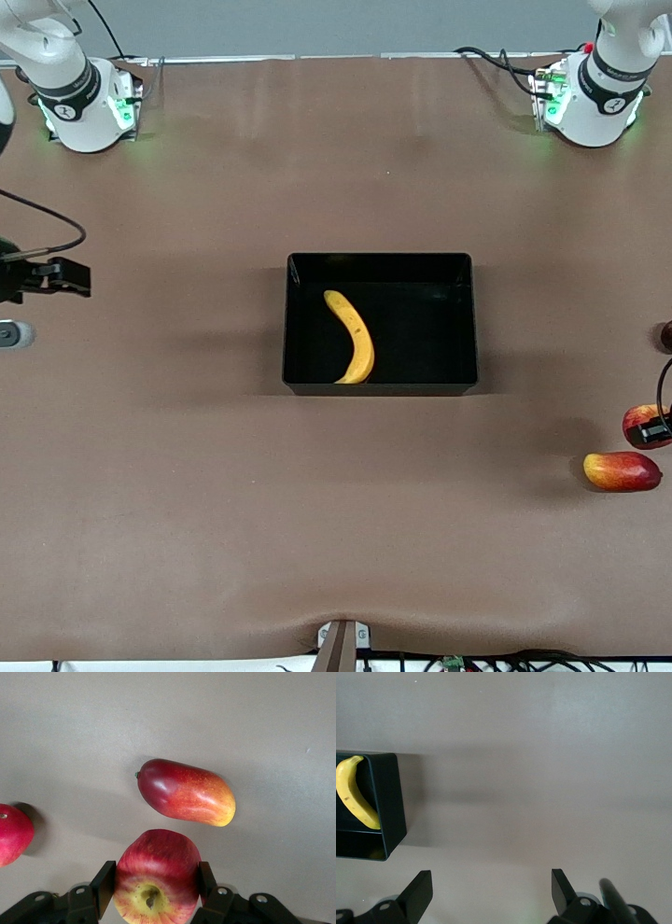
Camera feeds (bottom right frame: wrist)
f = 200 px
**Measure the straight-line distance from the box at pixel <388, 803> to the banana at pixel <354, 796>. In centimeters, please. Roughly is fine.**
11 centimeters.

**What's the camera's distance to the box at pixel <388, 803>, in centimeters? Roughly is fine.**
45 centimeters.

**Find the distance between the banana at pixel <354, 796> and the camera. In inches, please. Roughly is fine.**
19 inches.

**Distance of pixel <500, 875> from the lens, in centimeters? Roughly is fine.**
57 centimeters.

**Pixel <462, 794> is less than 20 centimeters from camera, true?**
No.

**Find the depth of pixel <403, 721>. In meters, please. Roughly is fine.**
0.46 meters.

